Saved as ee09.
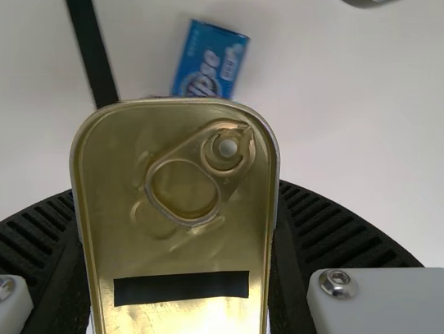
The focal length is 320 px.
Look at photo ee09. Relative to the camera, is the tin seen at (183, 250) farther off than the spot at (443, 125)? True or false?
False
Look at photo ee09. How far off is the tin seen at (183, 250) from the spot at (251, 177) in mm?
28 mm
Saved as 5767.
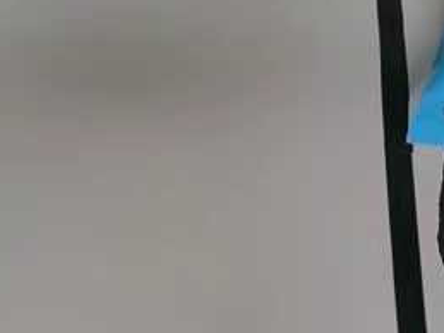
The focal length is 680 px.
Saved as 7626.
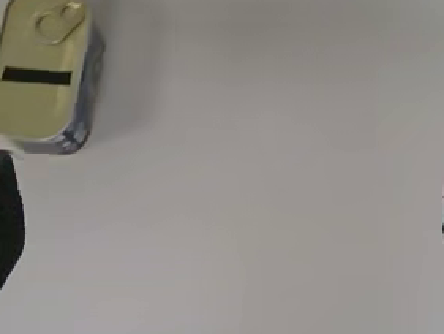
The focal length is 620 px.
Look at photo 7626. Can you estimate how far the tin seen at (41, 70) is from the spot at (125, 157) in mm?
79 mm
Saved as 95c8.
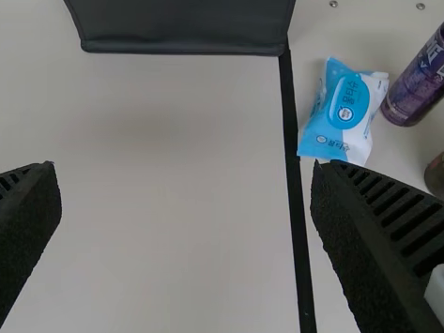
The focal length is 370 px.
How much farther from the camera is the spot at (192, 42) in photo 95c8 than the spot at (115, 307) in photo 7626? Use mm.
114 mm
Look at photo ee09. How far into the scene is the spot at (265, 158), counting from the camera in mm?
86 mm
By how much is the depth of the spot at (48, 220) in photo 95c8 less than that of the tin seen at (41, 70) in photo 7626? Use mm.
287 mm
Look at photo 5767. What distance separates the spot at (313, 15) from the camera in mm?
489 mm
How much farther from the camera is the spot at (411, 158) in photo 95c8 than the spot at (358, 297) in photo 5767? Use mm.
64 mm
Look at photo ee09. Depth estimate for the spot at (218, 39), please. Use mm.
202 mm
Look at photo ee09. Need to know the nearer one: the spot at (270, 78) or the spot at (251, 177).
The spot at (251, 177)
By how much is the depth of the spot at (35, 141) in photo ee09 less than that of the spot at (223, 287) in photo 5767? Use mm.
200 mm
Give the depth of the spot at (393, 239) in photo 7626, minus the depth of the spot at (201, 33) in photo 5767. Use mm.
-79 mm
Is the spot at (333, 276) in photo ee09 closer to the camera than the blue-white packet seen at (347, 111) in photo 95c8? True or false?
True
